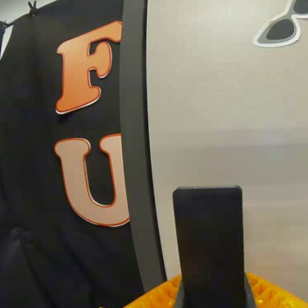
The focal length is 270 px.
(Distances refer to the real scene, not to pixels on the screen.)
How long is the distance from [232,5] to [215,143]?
103 mm

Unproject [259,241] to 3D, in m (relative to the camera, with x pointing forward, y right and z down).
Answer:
(0.139, 0.059, 0.059)

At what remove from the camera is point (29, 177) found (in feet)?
3.256

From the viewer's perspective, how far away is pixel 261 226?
13.9 cm

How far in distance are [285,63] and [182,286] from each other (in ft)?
0.491

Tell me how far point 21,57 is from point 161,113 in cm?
117.8

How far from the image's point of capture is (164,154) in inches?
6.15

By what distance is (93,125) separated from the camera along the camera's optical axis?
87.3 centimetres

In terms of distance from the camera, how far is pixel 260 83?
0.453 feet

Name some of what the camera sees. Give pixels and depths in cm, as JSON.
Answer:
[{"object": "handle", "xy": [211, 273], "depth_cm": 11.2}]

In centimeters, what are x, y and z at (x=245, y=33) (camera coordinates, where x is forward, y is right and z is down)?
(14.0, 5.1, -8.5)

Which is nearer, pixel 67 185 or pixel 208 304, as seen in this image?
pixel 208 304

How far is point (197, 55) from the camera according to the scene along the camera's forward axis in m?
0.149

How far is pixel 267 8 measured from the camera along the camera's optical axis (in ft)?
0.441

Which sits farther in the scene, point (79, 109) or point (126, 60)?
point (79, 109)

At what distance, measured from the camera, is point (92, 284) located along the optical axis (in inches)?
36.03

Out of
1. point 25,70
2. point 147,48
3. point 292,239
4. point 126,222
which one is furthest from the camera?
point 25,70

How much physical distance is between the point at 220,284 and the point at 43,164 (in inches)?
38.25
